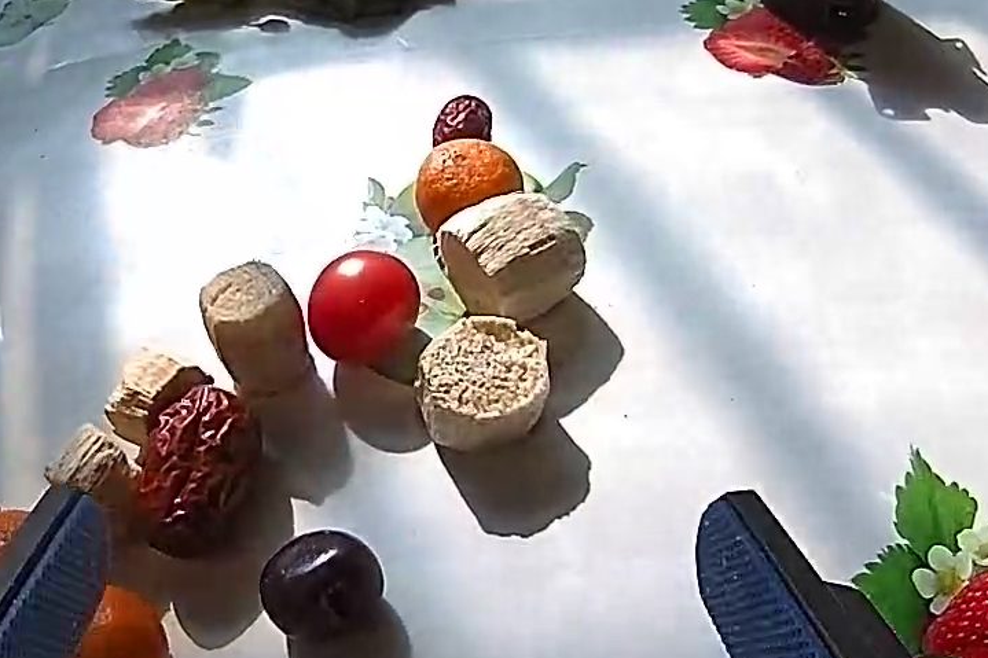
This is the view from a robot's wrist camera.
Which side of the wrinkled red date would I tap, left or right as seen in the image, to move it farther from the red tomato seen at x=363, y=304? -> Right
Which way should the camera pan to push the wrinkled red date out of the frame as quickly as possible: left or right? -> Right
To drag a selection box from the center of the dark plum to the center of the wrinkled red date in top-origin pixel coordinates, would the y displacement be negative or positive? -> Negative
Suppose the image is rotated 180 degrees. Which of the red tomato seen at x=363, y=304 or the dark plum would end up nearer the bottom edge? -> The red tomato
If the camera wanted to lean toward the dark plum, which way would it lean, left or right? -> Left
